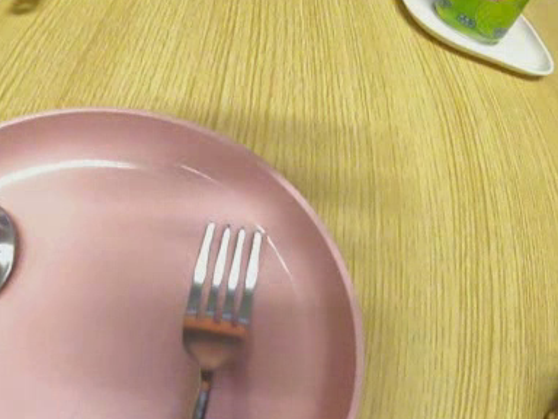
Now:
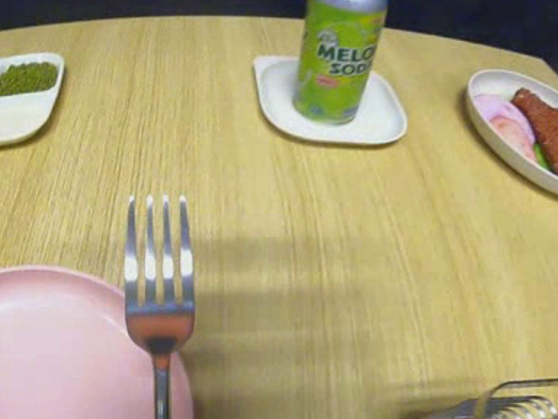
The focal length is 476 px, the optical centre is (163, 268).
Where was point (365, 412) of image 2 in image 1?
[524, 381]
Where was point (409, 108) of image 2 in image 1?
[551, 50]
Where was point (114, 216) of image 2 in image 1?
[225, 76]
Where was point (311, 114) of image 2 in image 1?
[458, 24]
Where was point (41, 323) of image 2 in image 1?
[116, 196]
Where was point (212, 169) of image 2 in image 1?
[352, 49]
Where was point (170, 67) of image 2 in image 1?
out of view
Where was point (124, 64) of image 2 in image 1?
out of view
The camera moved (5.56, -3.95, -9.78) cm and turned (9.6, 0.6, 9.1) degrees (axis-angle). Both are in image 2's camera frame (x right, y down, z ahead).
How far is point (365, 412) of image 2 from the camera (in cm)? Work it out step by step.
In image 1: (524, 381)
Lens distortion: too large to triangulate
Estimated depth ≈ 26.2 cm
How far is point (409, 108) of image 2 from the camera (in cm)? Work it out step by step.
In image 1: (551, 50)
Lens distortion: too large to triangulate
Estimated depth ≈ 42.2 cm
